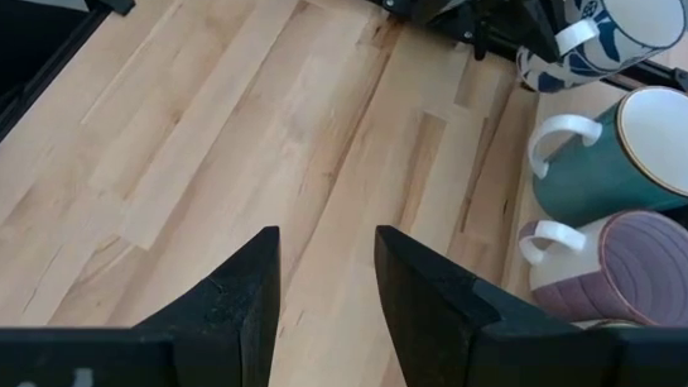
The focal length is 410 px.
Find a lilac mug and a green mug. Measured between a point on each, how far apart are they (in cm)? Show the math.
Lilac mug: pixel (615, 270), depth ≈ 28.1 cm
Green mug: pixel (626, 166), depth ≈ 30.5 cm
Difference across the image ≈ 7.7 cm
Depth difference = 30.5 - 28.1 = 2.4 cm
Straight-line distance = √(difference across the image² + depth difference²) = √(7.7² + 2.4²) = 8.1 cm
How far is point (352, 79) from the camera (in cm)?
50.1
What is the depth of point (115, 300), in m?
0.38
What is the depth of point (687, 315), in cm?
27.4
